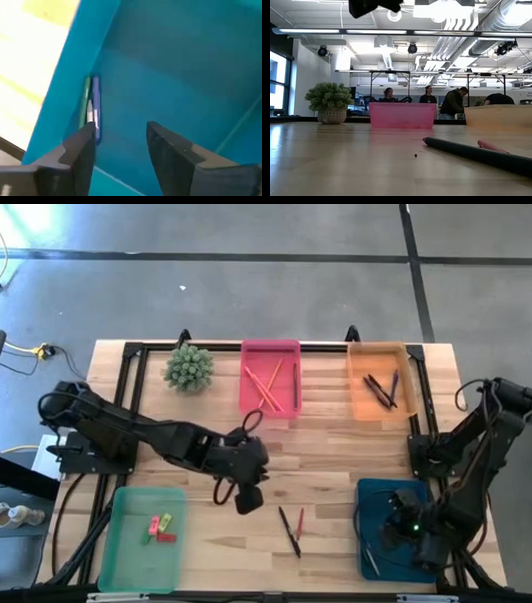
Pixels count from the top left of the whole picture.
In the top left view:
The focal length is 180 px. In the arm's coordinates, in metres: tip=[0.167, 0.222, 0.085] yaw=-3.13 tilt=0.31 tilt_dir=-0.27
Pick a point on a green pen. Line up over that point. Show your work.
Green pen: pixel (85, 100)
Where the gripper would land: (141, 92)
Offset right in the image ≈ -0.064 m
Offset up in the image ≈ -0.013 m
Image right, in the arm's axes = (cos(yaw), sin(yaw)) = (cos(-3.13), sin(-3.13)) = (-1.000, -0.012)
Image up, in the arm's axes = (-sin(yaw), cos(yaw)) = (0.012, -1.000)
Move = offset right * image right + offset up * image up = -0.064 * (-1.000, -0.012) + (-0.013) * (0.012, -1.000) = (0.064, 0.014) m
New position = tip + move = (0.167, 0.222) + (0.064, 0.014) = (0.231, 0.236) m
Distance to move = sqrt(0.064^2 + 0.014^2) = 0.066 m
Already lined up (within 0.02 m)? 0.066 >= 0.02, so no
